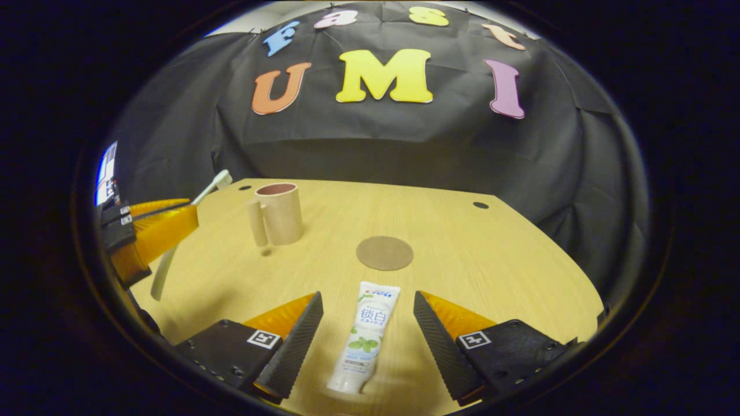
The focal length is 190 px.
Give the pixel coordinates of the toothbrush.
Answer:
[223,179]

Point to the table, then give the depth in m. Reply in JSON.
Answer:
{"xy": [496, 259], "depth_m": 0.267}

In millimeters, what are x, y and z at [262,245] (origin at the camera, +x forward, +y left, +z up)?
(244, 169, -58)

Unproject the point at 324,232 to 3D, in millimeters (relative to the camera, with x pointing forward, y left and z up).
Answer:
(339, 92, -43)

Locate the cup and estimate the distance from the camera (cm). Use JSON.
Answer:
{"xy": [280, 212], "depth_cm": 26.4}

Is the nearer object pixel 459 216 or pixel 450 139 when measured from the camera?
pixel 459 216

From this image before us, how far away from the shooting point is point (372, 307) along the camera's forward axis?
174 millimetres

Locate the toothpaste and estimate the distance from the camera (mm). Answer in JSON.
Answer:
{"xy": [365, 341], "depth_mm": 124}

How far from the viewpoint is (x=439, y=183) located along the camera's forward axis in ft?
2.04

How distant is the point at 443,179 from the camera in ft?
2.00

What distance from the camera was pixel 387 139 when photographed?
0.57m

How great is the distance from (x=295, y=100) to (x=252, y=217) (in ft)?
2.07

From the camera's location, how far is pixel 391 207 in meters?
0.47

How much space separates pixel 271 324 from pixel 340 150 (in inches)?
24.60

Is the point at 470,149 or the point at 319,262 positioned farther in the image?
the point at 470,149

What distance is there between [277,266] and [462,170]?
24.59 inches

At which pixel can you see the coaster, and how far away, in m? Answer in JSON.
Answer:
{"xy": [384, 252], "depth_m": 0.290}

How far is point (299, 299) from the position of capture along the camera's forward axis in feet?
0.40

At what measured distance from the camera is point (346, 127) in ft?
1.89

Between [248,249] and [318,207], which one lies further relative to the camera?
[318,207]

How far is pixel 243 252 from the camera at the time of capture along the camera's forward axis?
10.02 inches

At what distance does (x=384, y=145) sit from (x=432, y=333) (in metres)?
0.60
